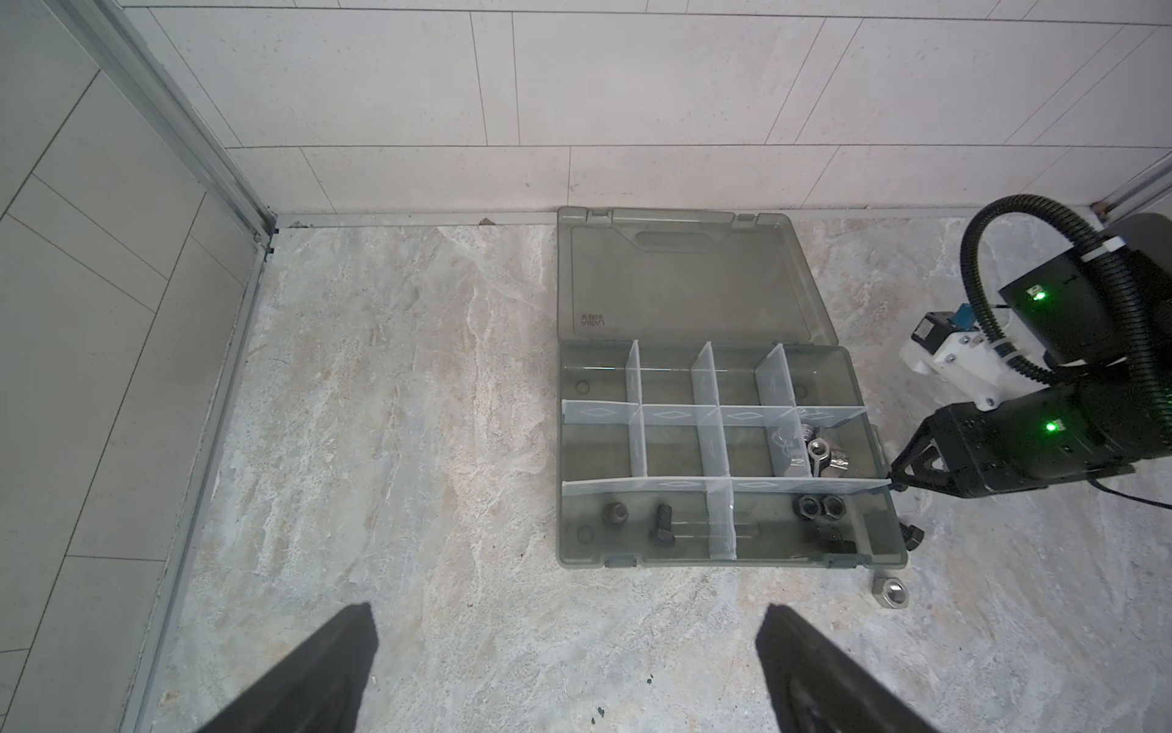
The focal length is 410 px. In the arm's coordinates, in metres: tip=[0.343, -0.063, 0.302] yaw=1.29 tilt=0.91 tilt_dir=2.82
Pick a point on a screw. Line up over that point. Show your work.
Screw: pixel (661, 536)
Spot straight below the gripper: (546, 608)
Gap right in the picture ≈ 0.103 m
Gap up in the picture ≈ 0.054 m
Picture right, in the arm's axes = (cos(yaw), sin(yaw)) = (cos(1.29), sin(1.29)) = (0.277, 0.961)
Picture up, in the arm's axes = (-sin(yaw), cos(yaw)) = (-0.961, 0.277)
Move = gap right × picture right + gap up × picture up = 0.103 × (0.277, 0.961) + 0.054 × (-0.961, 0.277) = (-0.023, 0.114) m
Target = tip + move = (0.343, -0.063) + (-0.023, 0.114) = (0.320, 0.051) m
Distance to move = √((-0.023)² + 0.114²) = 0.116 m
Lined up to begin with (within 0.02 m)? 0.116 ≥ 0.02, so no
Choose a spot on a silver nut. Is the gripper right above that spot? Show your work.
Silver nut: pixel (889, 589)
Spot straight below the gripper: (546, 608)
Gap right in the picture ≈ 0.316 m
Gap up in the picture ≈ 0.012 m
Picture right, in the arm's axes = (cos(yaw), sin(yaw)) = (cos(1.29), sin(1.29)) = (0.277, 0.961)
Picture up, in the arm's axes = (-sin(yaw), cos(yaw)) = (-0.961, 0.277)
Move = gap right × picture right + gap up × picture up = 0.316 × (0.277, 0.961) + 0.012 × (-0.961, 0.277) = (0.076, 0.307) m
Target = tip + move = (0.343, -0.063) + (0.076, 0.307) = (0.419, 0.244) m
Distance to move = √(0.076² + 0.307²) = 0.316 m
Lined up (within 0.02 m)? 0.316 ≥ 0.02, so no
